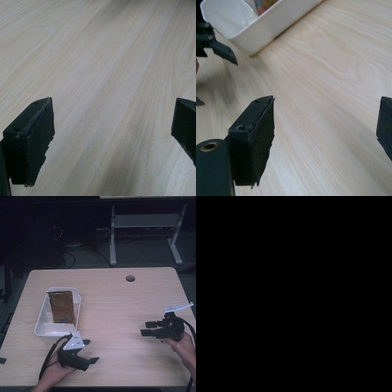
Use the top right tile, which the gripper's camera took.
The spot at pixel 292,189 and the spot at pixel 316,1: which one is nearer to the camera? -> The spot at pixel 292,189
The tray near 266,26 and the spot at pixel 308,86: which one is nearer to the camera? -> The spot at pixel 308,86
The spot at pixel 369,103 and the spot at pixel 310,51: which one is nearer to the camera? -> The spot at pixel 369,103
